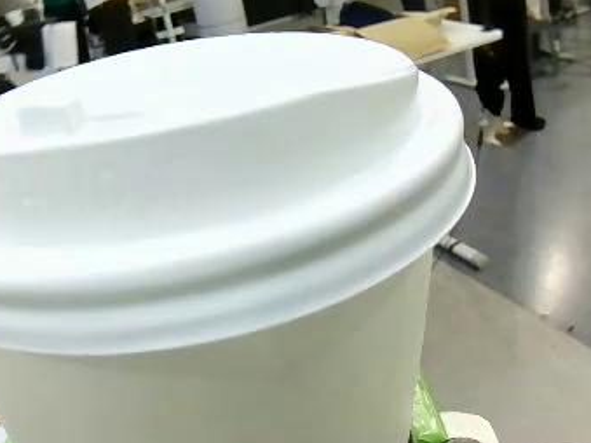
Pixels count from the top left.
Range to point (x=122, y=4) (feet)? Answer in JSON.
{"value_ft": 13}

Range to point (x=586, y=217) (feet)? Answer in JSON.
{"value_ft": 8}

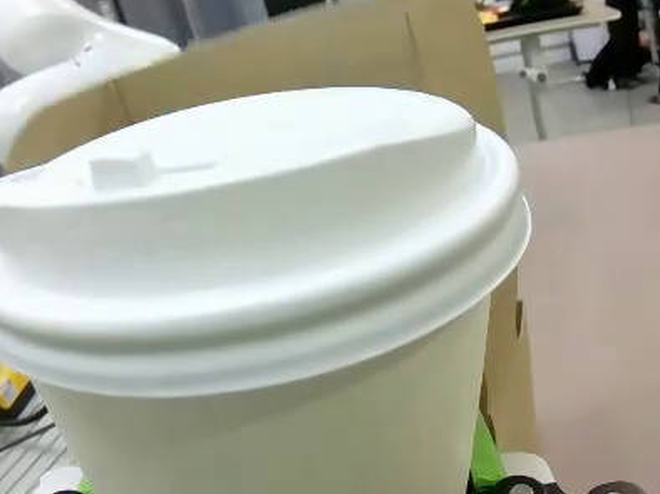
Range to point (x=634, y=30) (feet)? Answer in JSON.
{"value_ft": 13}

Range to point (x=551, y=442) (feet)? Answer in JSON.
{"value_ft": 1}

